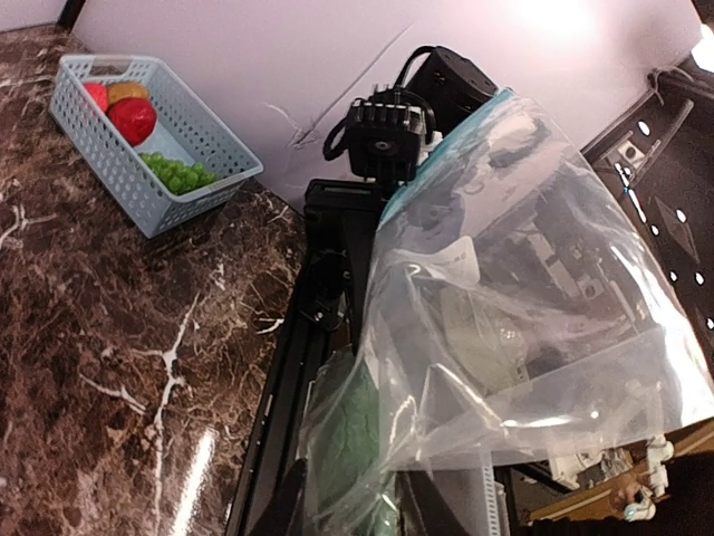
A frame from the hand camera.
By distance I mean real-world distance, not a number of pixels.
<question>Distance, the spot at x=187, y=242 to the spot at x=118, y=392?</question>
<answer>My estimate is 0.230 meters.</answer>
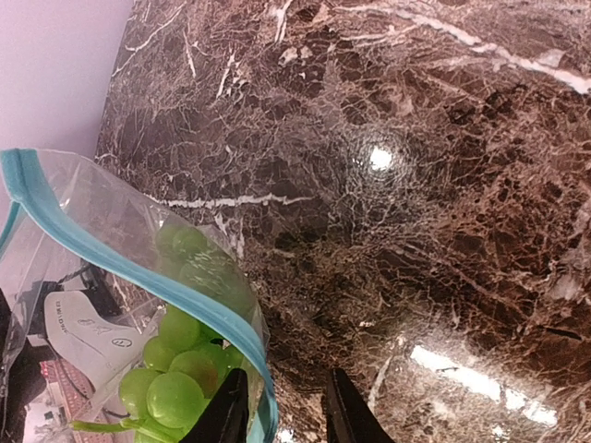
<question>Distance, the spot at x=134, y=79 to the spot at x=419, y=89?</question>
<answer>My estimate is 0.417 meters.</answer>
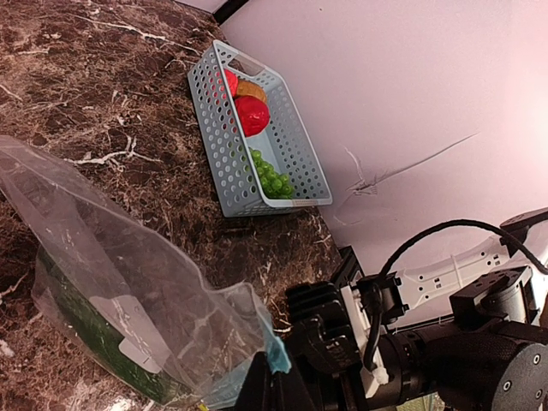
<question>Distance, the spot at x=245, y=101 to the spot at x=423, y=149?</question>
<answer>My estimate is 0.403 meters.</answer>
